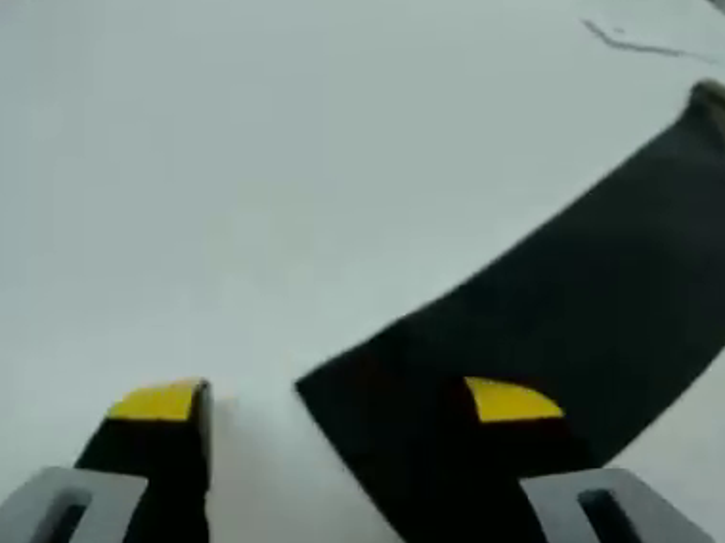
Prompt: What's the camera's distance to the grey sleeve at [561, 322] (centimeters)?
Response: Looks like 14.7 centimeters.

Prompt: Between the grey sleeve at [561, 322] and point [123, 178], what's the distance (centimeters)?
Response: ~20.7 centimeters

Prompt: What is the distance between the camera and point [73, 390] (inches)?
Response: Around 4.7 inches.

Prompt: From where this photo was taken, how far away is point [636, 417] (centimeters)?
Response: 12.6 centimeters, roughly.

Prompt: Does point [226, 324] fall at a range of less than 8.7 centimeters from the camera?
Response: No.

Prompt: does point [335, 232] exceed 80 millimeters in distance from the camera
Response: Yes.

